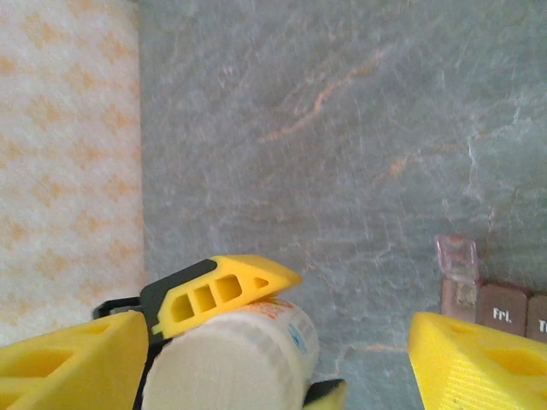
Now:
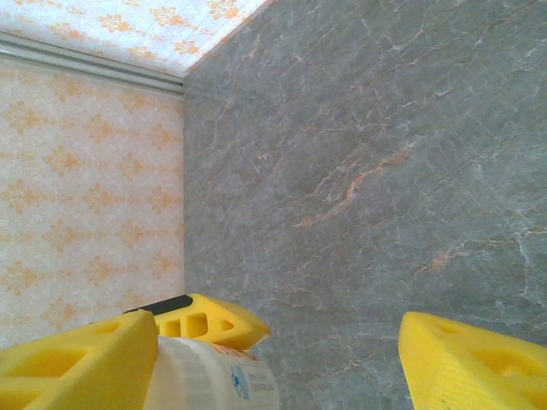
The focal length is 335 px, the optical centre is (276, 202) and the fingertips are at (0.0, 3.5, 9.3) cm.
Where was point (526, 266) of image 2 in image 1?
[472, 167]
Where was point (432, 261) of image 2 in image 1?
[391, 168]
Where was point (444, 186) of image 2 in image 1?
[408, 95]
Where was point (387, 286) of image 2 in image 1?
[347, 194]
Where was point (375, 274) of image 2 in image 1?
[337, 183]
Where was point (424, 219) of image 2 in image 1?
[386, 128]
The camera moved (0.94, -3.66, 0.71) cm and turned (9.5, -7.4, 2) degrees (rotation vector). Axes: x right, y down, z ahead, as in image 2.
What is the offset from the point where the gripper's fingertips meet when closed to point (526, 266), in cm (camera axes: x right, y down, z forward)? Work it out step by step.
Same point in image 1: (472, 167)
Lens distortion: small
Corrected for the turn = (472, 167) rotated by (-9.5, 7.4, -2) degrees = (533, 214)
Shift in y = 214 - 266 = -52 px
Pixels from centre = 214 - 202 = 12 px
Depth = (focal length * move down - pixels from centre * move ahead) / shift = (335 * (-3.66) - 12 * 0.71) / (-52) = (-1226.1 - 8.52) / (-52) = -1234.62 / (-52) = 23.7 cm
Right of the camera: about 17.9 cm
Down from the camera: about 4.7 cm
From the fingertips = (right, down, depth) - fingertips = (17.9, 4.7, 23.7) - (0.0, 3.5, 9.3) = (17.9, 1.2, 14.4) cm
Between the fingers? no
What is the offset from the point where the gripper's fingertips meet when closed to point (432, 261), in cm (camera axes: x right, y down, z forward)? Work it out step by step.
Same point in image 1: (391, 168)
Lens distortion: small
Corrected for the turn = (391, 168) rotated by (-9.5, 7.4, -2) degrees = (441, 218)
Shift in y = 218 - 261 = -43 px
Pixels from centre = 218 - 202 = 16 px
Depth = (focal length * move down - pixels from centre * move ahead) / shift = (335 * (-3.66) - 16 * 0.71) / (-43) = (-1226.1 - 11.36) / (-43) = -1237.46 / (-43) = 28.8 cm
Right of the camera: about 13.5 cm
Down from the camera: about 5.2 cm
From the fingertips = (right, down, depth) - fingertips = (13.5, 5.2, 28.8) - (0.0, 3.5, 9.3) = (13.5, 1.7, 19.5) cm
Between the fingers? no
